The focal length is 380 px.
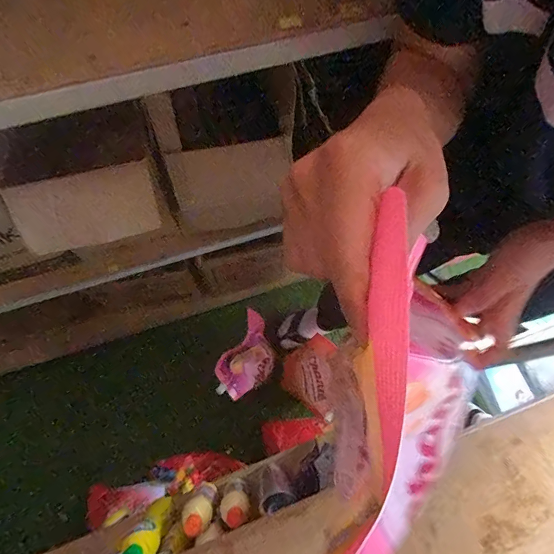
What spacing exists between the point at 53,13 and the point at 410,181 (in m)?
0.47

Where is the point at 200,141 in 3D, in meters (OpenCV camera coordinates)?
(-0.108, -0.192, 0.537)

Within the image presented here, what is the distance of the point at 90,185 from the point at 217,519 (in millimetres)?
626

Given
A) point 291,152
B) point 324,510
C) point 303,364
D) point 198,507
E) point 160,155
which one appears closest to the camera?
point 324,510

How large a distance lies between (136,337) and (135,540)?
595mm

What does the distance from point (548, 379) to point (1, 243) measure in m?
1.03

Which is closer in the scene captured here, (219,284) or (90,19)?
(90,19)

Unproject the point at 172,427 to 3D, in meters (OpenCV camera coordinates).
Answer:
(-0.324, 0.464, 1.171)

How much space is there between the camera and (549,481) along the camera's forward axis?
42.0cm

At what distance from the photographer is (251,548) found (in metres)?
0.41

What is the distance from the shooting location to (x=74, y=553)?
790 mm

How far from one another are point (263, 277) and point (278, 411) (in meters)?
0.43

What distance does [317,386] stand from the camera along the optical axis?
3.254 feet

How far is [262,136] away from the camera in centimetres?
57.1

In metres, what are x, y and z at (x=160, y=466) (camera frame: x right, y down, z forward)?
(-0.323, 0.527, 1.056)

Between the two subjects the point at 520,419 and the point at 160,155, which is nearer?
the point at 520,419

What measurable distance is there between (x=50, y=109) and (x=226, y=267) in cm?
67.7

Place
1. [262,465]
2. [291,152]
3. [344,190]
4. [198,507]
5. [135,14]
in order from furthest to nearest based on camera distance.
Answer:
[262,465]
[198,507]
[291,152]
[135,14]
[344,190]

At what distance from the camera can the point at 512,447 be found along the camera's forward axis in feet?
1.42

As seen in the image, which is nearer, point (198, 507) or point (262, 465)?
point (198, 507)

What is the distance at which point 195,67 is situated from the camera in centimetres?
38.5

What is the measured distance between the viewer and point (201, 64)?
1.265ft

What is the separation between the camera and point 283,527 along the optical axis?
0.41 meters
